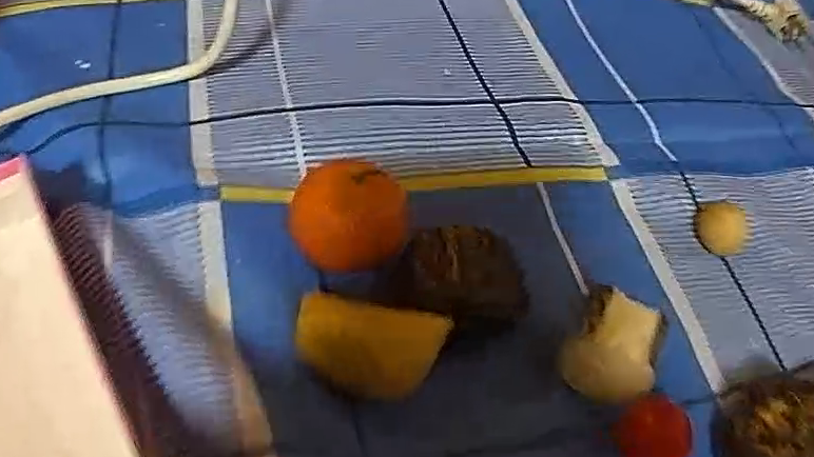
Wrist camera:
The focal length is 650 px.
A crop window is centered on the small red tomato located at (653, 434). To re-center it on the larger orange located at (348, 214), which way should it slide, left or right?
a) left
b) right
a

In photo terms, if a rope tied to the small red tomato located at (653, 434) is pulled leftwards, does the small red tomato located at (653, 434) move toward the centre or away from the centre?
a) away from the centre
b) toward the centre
b

